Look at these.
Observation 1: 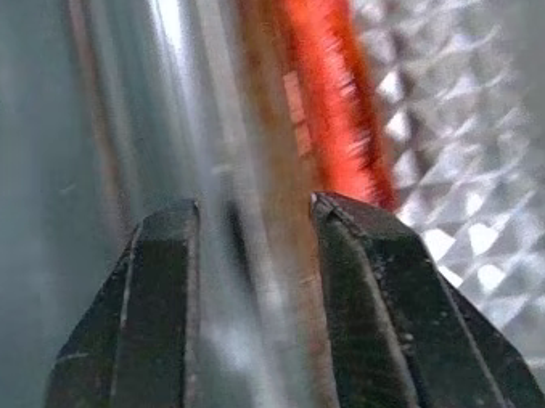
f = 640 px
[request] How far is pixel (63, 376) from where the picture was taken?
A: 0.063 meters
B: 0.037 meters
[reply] A: 0.063 meters
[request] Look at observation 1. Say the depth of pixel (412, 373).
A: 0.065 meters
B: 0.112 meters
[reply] A: 0.065 meters
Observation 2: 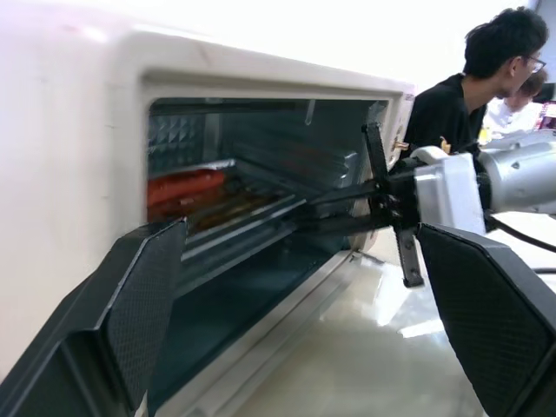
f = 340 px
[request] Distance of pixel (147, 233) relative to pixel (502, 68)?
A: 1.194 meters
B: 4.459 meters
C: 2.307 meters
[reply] A: 1.194 meters
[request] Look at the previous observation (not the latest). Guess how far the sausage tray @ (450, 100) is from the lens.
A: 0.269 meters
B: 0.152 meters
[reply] A: 0.269 meters
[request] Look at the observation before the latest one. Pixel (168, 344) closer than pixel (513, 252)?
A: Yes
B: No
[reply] A: Yes
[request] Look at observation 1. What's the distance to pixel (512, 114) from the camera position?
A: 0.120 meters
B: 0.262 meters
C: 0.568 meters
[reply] B: 0.262 meters
